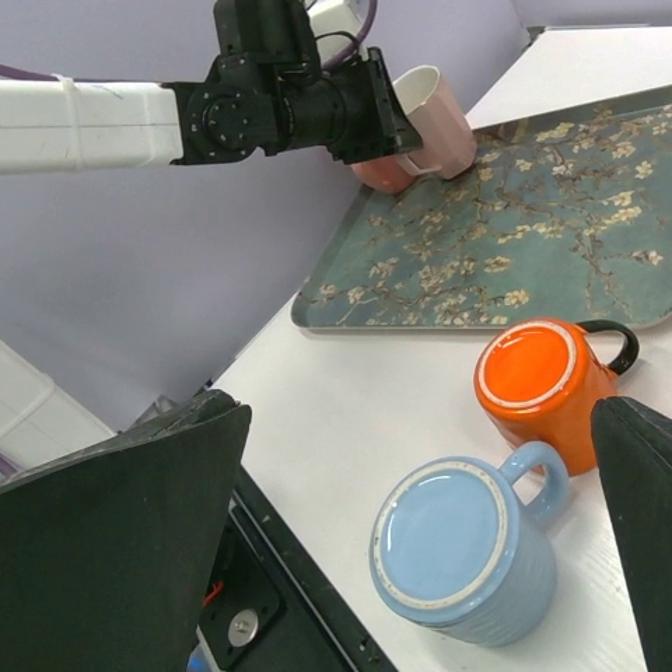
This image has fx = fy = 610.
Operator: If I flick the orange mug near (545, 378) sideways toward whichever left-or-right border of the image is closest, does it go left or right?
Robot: right
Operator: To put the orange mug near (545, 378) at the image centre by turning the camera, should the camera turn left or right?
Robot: right
